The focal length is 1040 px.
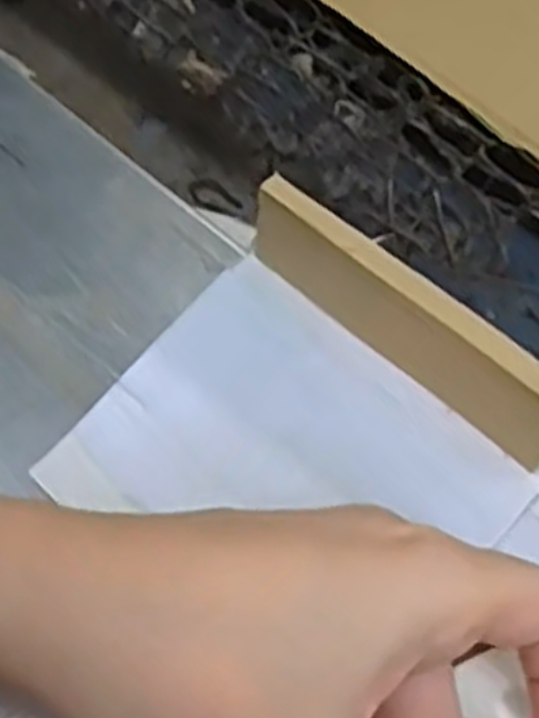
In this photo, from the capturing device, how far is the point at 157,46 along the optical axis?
42.8 centimetres

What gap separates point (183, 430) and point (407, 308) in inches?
2.88

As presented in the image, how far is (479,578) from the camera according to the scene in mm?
217

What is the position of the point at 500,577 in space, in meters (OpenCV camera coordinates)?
(0.047, 0.045, 0.221)

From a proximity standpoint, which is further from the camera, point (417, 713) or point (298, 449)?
point (298, 449)

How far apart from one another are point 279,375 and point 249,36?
202 mm

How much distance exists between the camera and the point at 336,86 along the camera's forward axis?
43.1cm

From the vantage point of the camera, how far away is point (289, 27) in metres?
0.445

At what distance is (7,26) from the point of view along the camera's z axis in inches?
20.15

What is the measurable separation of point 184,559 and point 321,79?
0.287 meters

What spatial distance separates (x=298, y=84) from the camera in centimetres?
42.7

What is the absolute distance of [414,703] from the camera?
23.3 cm

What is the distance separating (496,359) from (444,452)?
35mm

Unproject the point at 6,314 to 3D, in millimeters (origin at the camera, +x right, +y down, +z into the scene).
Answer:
(-85, -14, 330)

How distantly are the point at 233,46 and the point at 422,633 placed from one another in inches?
11.59

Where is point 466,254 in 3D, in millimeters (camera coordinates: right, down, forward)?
(71, -38, 385)

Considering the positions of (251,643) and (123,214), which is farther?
(123,214)

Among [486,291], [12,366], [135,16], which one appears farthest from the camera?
[135,16]

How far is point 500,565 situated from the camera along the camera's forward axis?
8.79 inches

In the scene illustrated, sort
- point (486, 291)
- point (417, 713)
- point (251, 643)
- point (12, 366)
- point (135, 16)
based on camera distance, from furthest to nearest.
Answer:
1. point (135, 16)
2. point (486, 291)
3. point (12, 366)
4. point (417, 713)
5. point (251, 643)

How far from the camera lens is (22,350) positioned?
324 millimetres

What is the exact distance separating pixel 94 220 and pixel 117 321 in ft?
0.130
